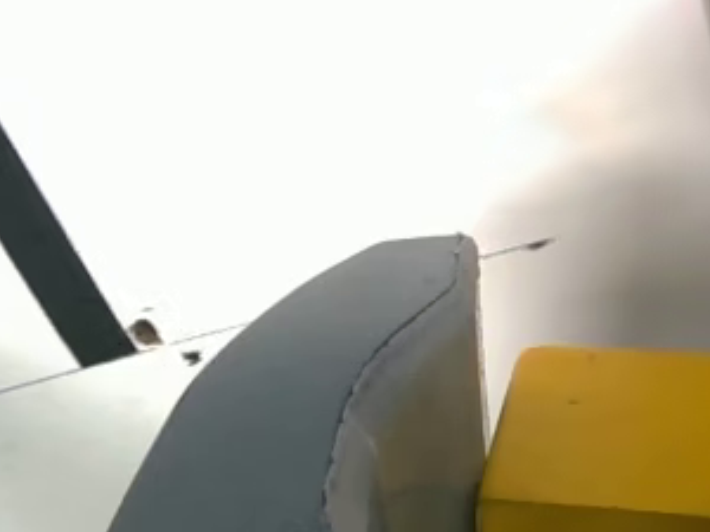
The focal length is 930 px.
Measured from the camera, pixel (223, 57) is 8.7 inches away.
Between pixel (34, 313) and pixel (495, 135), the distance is 5.5 inches.
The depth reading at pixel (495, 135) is 8.3 inches.
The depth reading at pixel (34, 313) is 10.5 inches.
